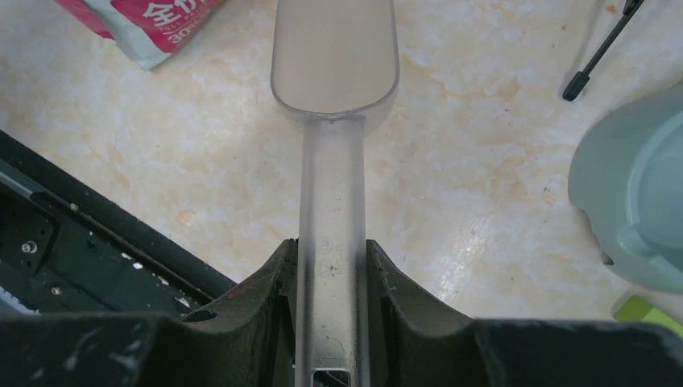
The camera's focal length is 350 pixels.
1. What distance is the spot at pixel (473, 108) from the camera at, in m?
0.294 meters.
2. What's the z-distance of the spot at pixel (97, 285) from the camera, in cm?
36.8 centimeters.
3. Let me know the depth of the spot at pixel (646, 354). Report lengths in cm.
3.2 centimeters.
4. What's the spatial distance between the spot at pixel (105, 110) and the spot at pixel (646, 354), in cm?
43.2 centimeters.
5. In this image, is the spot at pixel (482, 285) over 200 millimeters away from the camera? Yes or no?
Yes.
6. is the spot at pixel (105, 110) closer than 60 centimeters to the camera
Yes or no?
Yes.
